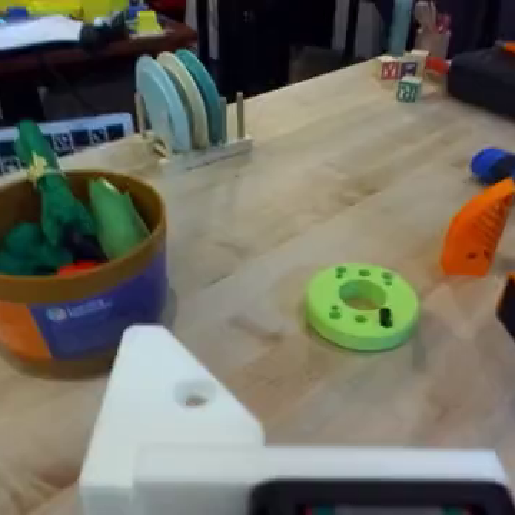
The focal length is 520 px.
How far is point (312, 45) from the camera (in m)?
2.588
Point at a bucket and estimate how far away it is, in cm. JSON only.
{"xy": [60, 316], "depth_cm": 31.7}
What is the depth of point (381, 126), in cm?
73.6
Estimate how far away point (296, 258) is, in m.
0.483
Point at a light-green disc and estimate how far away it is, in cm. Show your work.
Location: (362, 299)
Opposite edges: (306, 307), (418, 307)
Size in the image = 418 - 306 = 112 px
Actual size ~ 8.6 cm
Distance = focal length * actual size / size in the image = 520 * 8.6 / 112 = 39.9 cm
